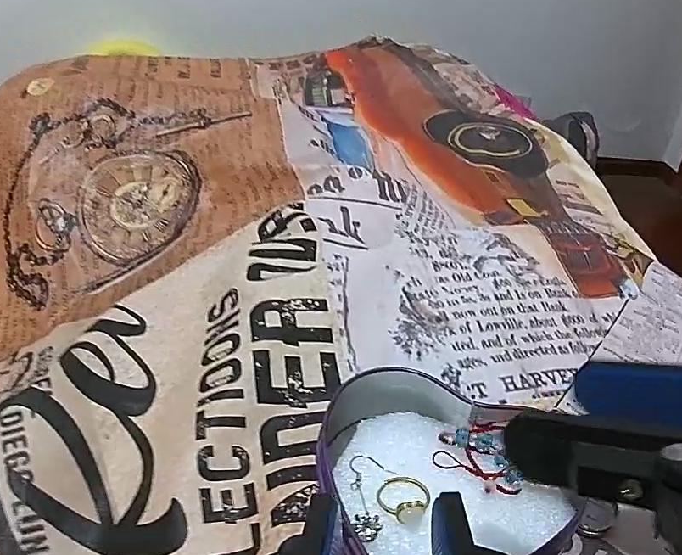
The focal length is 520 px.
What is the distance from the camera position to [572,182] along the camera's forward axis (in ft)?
1.958

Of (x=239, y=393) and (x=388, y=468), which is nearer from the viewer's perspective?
(x=388, y=468)

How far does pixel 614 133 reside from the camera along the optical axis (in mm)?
1814

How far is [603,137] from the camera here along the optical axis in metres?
1.812

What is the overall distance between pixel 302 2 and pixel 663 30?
1327mm

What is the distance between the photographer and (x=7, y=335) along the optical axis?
0.406m

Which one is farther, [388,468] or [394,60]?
[394,60]

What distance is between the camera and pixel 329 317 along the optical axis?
0.877ft

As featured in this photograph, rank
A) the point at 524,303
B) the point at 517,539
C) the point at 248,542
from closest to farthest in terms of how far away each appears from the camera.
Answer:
the point at 517,539
the point at 248,542
the point at 524,303

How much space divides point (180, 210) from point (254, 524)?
356 mm

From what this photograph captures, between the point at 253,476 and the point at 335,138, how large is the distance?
1.457 feet

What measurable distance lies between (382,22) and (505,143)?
0.911m

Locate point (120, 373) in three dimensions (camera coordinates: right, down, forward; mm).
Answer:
(-118, 47, 258)

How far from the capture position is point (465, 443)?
188 millimetres

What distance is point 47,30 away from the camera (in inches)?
41.91

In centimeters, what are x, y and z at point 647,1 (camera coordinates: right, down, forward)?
(103.3, -105.7, 144.5)

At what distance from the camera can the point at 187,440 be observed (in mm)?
210

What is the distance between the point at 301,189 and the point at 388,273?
163mm

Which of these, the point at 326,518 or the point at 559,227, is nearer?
the point at 326,518

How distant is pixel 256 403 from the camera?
0.741ft

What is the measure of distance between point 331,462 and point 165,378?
4.82 inches

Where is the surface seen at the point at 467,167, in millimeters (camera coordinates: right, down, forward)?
(148, -135, 605)

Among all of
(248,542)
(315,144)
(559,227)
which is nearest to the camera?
(248,542)
